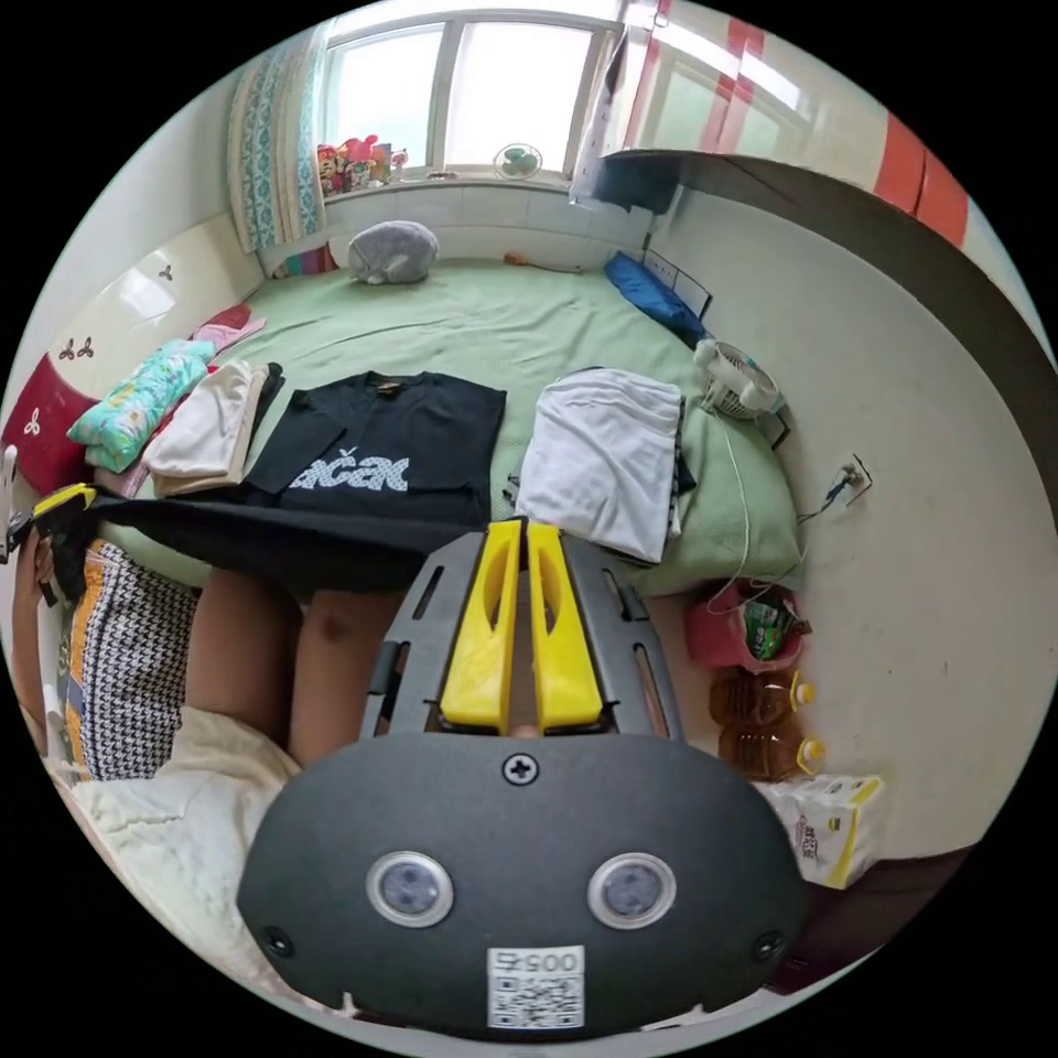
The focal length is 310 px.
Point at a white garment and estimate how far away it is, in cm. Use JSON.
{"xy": [601, 457], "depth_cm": 48.1}
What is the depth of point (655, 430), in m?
0.513
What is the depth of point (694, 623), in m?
0.839
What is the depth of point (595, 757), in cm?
4.7
